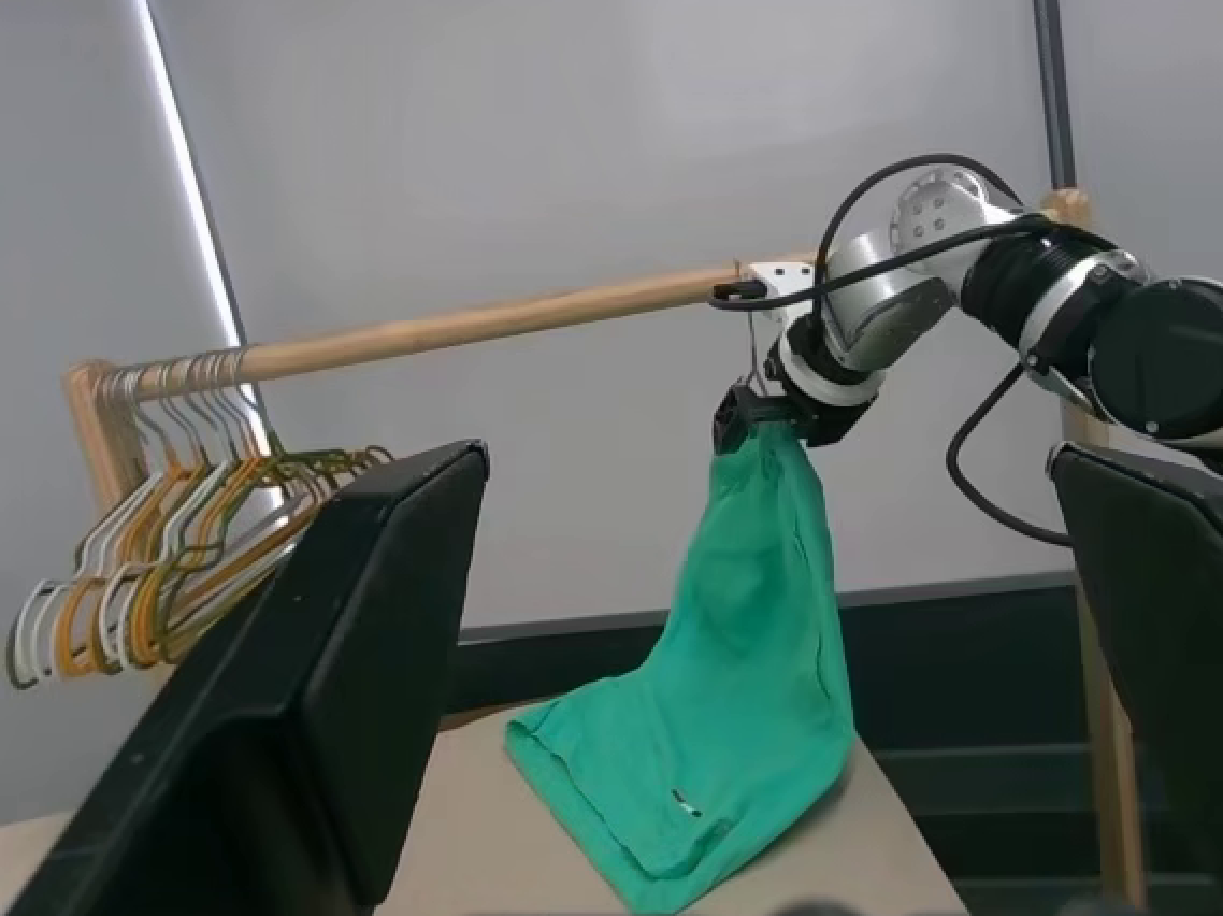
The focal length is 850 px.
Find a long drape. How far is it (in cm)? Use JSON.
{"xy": [742, 663], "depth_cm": 60.0}
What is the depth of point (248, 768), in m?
0.061
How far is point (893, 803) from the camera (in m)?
0.472
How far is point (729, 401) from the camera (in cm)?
55.3
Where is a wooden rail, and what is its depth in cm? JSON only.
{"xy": [519, 310], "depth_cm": 66.4}
